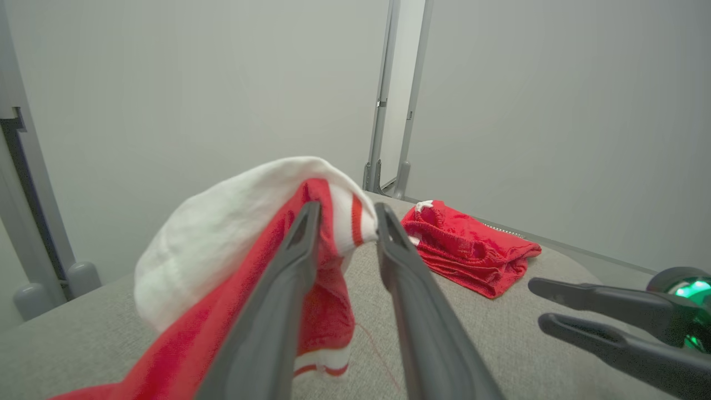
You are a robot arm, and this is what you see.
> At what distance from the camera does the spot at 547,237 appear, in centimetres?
87.7 centimetres
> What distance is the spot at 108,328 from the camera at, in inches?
8.4 inches
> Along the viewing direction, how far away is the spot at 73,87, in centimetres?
38.3 centimetres
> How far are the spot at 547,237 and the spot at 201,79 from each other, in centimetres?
107.0 centimetres
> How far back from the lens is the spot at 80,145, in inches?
16.1 inches
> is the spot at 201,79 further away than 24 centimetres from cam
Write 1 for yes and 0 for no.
1
